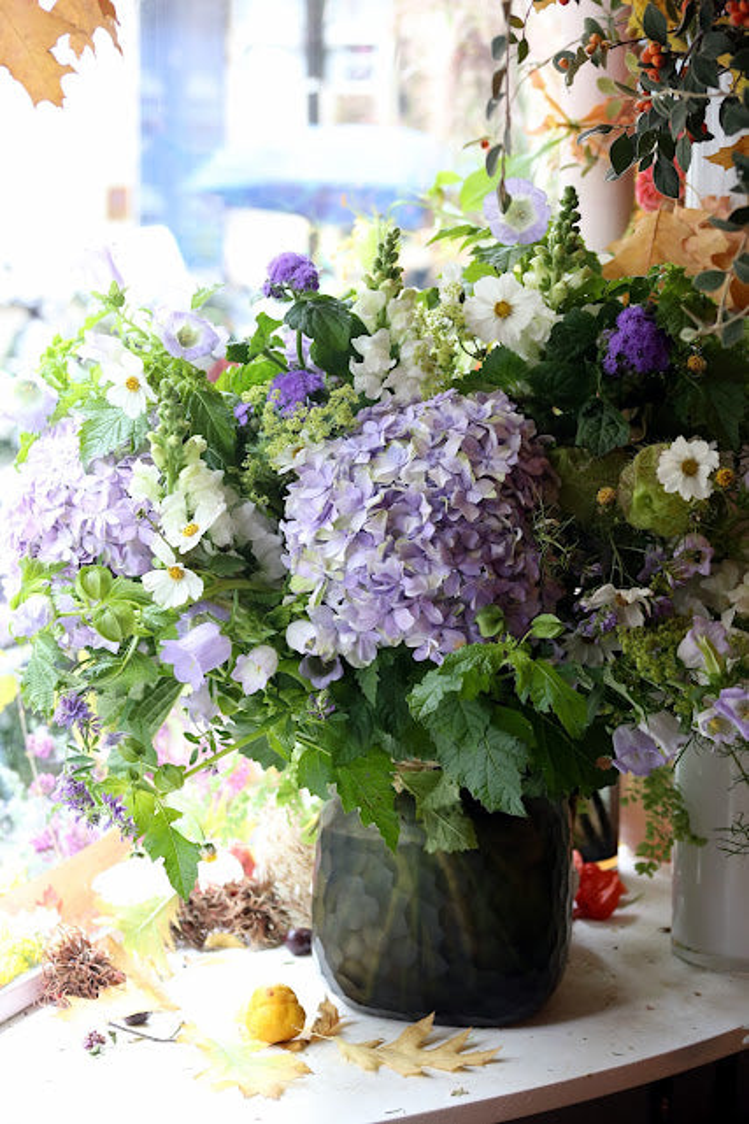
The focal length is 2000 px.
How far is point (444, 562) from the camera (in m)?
1.25
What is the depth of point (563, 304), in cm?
136.5
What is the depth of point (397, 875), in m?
1.43
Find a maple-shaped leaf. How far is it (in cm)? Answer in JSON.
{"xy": [414, 1051], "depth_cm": 138.9}
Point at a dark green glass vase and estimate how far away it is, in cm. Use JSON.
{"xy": [444, 916], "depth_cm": 142.4}
